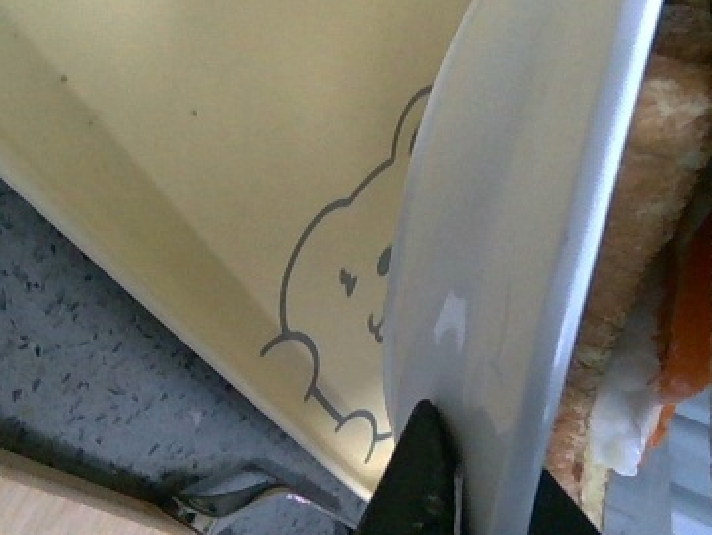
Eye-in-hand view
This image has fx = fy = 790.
Operator: So how far away from us is the spot at <73, 255> in this picture? Use cm. Leave out the unit.
Robot: 13.6
Operator: From where this photo was taken, how far away is the spot at <73, 297>? Use cm. Leave out the unit.
Robot: 13.9
Operator: Depth-wise, the spot at <545, 186> or the spot at <188, 334>: which comes first?
Robot: spot at <545, 186>
Operator: camera to the spot at <567, 346> distance pls
Use cm. Leave out the unit.
Robot: 6.7
